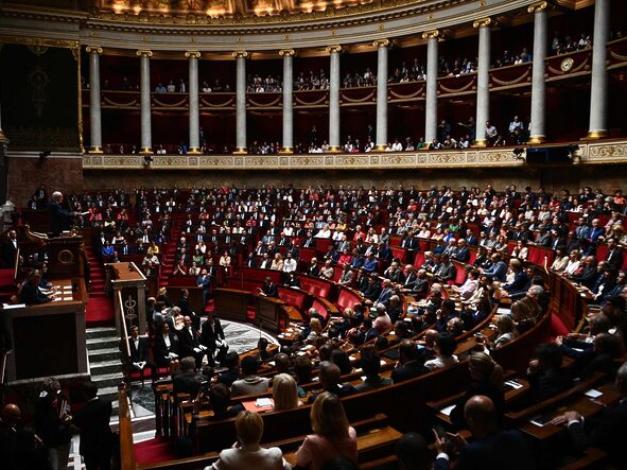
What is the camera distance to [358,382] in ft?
21.4

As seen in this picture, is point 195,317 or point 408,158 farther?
point 408,158

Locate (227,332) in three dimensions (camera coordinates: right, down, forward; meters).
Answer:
(-2.50, 2.83, 16.44)

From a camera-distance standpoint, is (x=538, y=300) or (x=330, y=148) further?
(x=330, y=148)

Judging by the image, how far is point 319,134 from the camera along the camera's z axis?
34.3 m

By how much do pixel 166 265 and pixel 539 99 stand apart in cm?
1595

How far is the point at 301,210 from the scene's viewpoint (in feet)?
79.4

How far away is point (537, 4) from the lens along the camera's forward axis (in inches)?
885

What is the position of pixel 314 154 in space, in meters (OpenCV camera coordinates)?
(0.05, -4.22, 29.71)

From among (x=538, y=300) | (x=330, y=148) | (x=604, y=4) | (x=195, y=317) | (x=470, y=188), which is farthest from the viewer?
(x=330, y=148)

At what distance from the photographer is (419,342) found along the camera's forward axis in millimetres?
8211

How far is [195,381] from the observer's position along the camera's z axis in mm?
6202

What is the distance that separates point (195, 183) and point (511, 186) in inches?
657

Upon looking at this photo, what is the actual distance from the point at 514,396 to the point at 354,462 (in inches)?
90.3

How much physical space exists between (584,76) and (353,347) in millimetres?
18231

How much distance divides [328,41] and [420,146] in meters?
7.80

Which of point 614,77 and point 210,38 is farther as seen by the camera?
point 210,38

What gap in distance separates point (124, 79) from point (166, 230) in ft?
48.2

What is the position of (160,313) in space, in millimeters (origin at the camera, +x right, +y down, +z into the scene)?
(-3335, 1713, 12327)

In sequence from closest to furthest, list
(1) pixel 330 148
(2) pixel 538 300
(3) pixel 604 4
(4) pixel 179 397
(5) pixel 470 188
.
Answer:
(4) pixel 179 397
(2) pixel 538 300
(3) pixel 604 4
(5) pixel 470 188
(1) pixel 330 148

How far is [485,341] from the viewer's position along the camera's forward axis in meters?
7.33

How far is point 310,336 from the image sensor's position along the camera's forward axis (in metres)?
10.6

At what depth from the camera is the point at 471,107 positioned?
2937 centimetres
